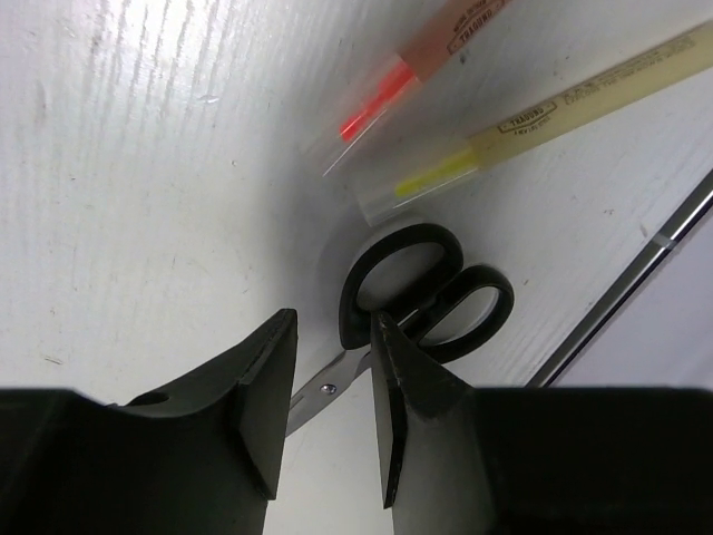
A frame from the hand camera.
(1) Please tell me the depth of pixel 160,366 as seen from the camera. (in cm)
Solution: 18.0cm
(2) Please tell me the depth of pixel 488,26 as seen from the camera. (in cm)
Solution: 12.0cm
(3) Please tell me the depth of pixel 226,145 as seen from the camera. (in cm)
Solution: 13.2cm
